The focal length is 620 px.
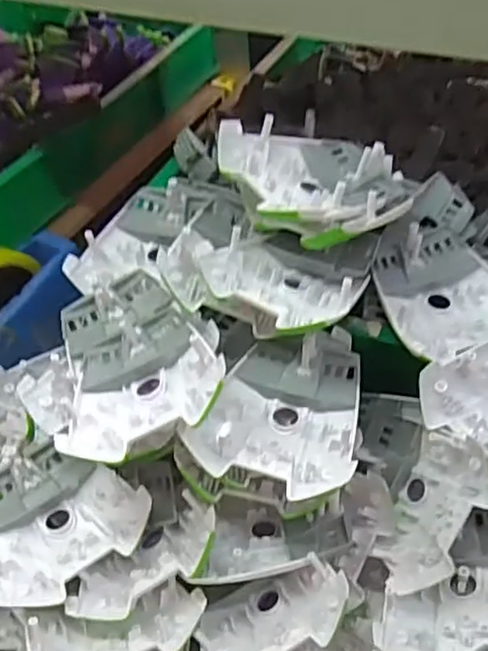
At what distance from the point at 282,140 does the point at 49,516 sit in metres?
0.296

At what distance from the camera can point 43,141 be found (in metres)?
0.712

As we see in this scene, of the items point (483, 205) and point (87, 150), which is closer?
point (483, 205)

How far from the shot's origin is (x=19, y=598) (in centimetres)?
35.3

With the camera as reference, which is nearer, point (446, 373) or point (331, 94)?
point (446, 373)

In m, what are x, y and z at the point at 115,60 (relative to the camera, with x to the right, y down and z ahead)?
(-0.164, -0.338, 0.889)

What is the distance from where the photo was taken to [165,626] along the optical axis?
35.5 cm

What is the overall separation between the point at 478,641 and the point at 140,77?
0.724m

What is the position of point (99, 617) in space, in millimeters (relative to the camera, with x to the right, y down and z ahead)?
(-85, 174, 355)

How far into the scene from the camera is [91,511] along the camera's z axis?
0.404 metres

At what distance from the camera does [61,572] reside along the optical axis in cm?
36.5

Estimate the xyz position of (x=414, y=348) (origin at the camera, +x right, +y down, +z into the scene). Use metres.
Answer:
(0.107, 0.016, 0.386)

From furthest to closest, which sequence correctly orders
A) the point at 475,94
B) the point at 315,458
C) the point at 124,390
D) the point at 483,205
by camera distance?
the point at 475,94 > the point at 483,205 > the point at 124,390 > the point at 315,458

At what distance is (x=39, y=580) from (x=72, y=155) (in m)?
0.506

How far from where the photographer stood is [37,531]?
394 mm

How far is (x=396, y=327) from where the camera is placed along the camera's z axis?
1.306ft

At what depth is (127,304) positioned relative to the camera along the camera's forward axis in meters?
0.452

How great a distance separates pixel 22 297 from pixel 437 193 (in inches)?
15.38

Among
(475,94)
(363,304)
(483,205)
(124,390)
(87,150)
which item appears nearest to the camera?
(124,390)

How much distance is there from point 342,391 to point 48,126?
496 millimetres

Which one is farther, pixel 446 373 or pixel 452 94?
pixel 452 94

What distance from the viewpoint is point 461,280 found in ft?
1.435

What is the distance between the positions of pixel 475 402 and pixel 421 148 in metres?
0.252
